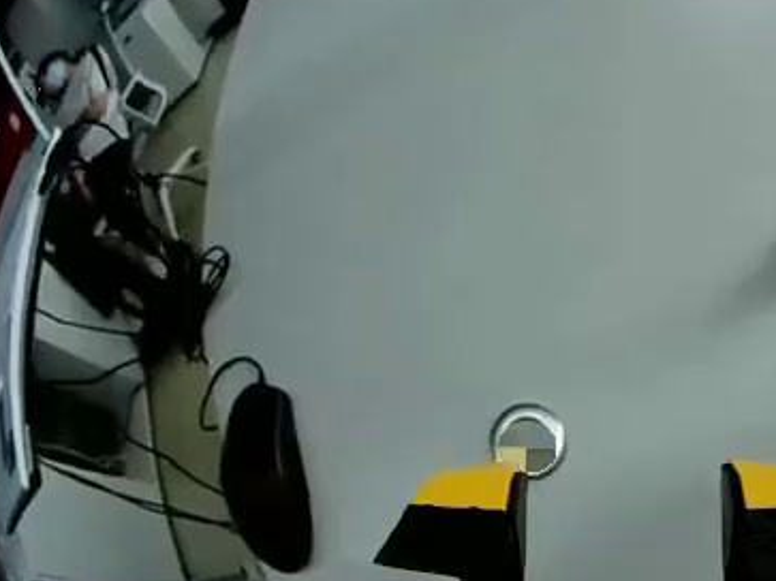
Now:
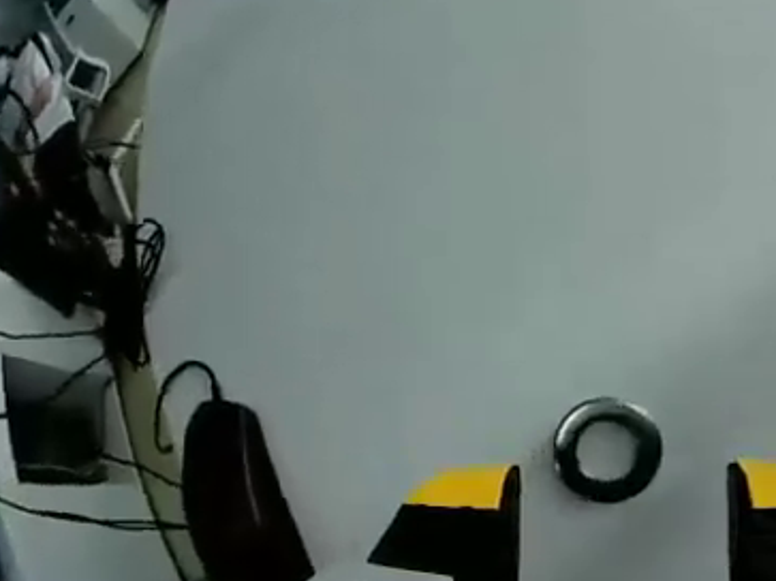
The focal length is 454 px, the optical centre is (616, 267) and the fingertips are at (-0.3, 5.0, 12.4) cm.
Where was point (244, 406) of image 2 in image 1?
[282, 391]
